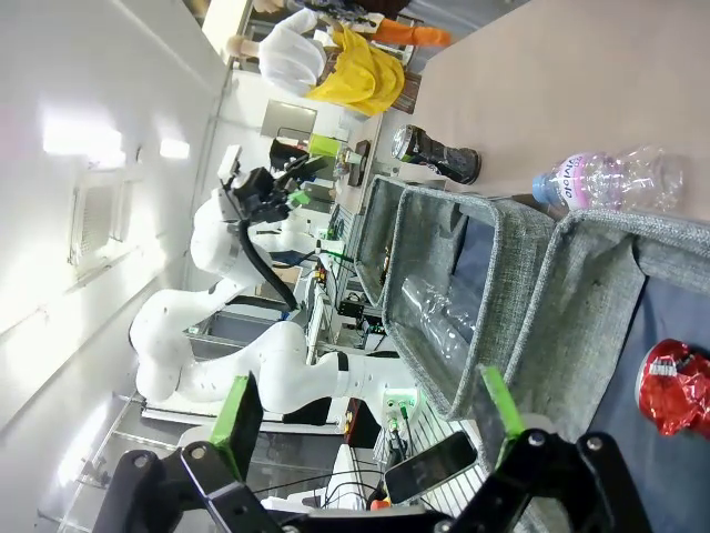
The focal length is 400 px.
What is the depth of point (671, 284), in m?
0.225
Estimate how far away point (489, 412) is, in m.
0.114
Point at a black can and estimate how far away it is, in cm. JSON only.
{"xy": [413, 147], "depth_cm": 55.4}
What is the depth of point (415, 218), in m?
0.598
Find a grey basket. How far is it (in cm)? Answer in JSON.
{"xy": [429, 228], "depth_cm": 60.9}
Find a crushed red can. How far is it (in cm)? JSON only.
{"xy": [673, 374], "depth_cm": 17.4}
